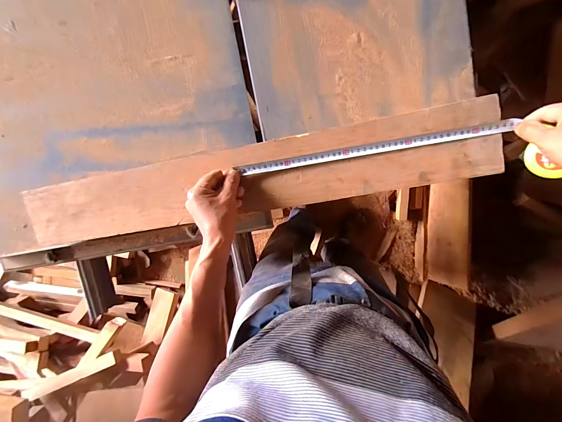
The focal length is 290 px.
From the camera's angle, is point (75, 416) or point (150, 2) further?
point (75, 416)

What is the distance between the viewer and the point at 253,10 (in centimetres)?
54.8

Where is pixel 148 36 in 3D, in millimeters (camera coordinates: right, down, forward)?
(-269, -356, 581)

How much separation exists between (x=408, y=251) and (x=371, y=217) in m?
0.21

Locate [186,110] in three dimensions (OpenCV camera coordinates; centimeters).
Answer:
(-19.7, -20.7, 59.1)

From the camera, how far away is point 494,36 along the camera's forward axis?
79.9 cm

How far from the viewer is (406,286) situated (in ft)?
3.96

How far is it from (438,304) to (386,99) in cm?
90.5

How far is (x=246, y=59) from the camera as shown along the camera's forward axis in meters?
0.57

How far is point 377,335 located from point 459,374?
90.5cm

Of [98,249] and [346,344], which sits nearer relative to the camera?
[346,344]

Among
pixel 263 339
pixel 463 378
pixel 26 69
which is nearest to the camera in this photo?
pixel 263 339

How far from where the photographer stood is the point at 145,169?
1.741 feet

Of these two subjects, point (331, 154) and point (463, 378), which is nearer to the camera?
point (331, 154)

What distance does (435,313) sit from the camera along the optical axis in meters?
1.09

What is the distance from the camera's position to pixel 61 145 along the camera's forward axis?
0.65 m

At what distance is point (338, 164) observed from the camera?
485 mm

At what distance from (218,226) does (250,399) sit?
0.797ft

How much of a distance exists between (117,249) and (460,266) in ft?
3.70

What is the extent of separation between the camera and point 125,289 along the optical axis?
1.34 metres

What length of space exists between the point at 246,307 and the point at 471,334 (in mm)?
961

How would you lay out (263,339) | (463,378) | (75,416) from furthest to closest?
(75,416) → (463,378) → (263,339)

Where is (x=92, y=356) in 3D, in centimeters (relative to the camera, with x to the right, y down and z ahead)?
(-76.1, 58.6, 115.3)
